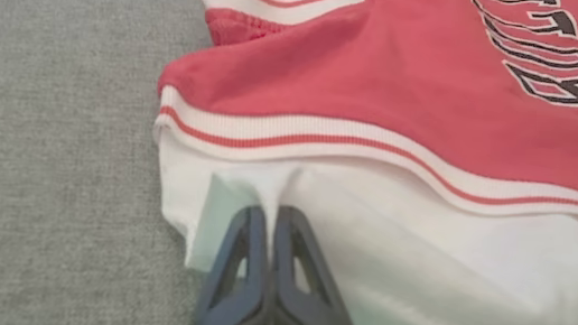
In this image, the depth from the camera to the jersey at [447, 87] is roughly 201 mm.
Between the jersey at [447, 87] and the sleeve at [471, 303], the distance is 105 mm.
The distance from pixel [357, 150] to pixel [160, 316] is 71 mm.
